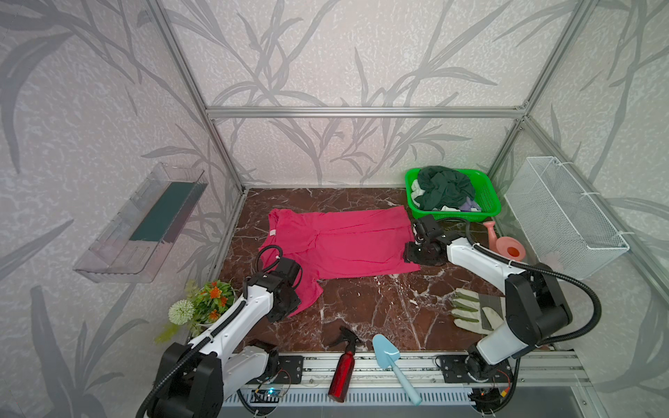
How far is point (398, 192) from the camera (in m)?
1.23
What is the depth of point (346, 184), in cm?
127.7
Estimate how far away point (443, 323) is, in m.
0.84
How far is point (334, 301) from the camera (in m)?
0.89
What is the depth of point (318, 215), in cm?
111.4
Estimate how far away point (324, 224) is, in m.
1.12
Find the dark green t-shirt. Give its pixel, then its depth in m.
(443, 186), 1.065 m
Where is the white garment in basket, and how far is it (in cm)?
(417, 191), 118.6 cm
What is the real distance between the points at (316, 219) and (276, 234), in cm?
17.6
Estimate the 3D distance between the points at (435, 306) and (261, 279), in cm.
59.2
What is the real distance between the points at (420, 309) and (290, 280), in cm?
45.8
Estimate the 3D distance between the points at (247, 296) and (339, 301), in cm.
40.5
